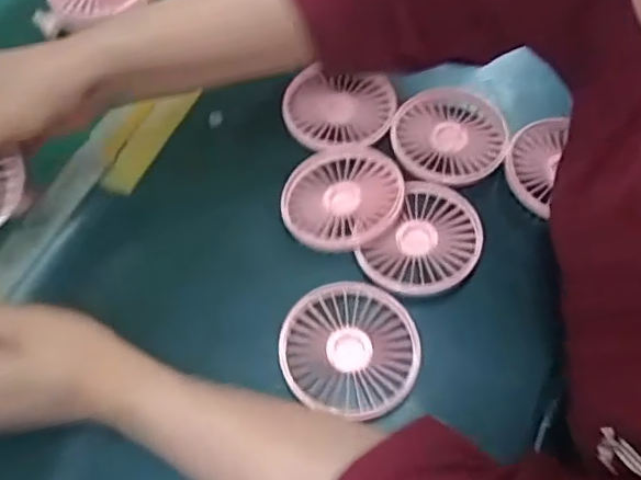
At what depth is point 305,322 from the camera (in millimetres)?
421

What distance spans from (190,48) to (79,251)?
0.167 metres

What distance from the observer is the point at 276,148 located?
1.614ft

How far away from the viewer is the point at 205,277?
454 millimetres

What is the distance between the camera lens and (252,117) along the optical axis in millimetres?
512

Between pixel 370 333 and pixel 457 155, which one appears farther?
pixel 457 155

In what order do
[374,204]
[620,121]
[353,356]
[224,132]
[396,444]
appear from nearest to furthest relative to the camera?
[620,121]
[396,444]
[353,356]
[374,204]
[224,132]

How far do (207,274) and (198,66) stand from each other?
0.478ft

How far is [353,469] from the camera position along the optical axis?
0.325m

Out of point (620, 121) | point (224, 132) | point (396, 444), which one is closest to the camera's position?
point (620, 121)

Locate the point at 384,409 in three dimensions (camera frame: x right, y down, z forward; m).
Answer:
(0.039, 0.104, 0.386)

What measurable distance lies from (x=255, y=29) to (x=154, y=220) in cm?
16.0

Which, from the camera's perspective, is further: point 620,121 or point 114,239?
point 114,239

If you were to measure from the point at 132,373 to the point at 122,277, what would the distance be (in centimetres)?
10.8

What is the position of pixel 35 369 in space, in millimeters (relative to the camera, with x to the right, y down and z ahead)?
(-159, 72, 352)

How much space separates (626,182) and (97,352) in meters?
0.291

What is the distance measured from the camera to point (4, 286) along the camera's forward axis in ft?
1.431

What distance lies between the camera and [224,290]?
0.450m

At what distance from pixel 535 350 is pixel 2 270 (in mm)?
371

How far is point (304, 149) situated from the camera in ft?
1.604

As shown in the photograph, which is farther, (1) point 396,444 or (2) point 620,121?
(1) point 396,444

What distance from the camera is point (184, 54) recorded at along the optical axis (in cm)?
40.3

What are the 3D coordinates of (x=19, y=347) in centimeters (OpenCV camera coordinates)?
(-16.9, 6.1, 35.5)
